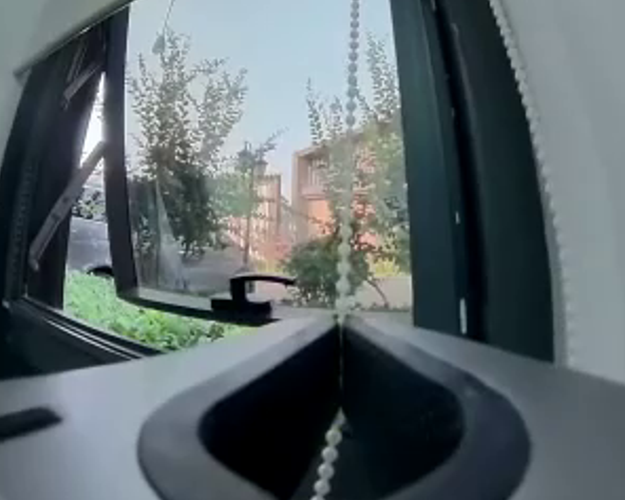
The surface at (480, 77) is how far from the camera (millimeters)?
163 millimeters.
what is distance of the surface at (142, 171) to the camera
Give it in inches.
24.5 inches.
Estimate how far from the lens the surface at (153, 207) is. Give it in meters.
0.627 meters.
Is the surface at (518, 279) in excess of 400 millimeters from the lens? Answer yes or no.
No.
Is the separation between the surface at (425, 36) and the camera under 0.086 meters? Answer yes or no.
No.
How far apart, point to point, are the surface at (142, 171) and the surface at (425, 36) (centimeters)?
61.2 centimeters.
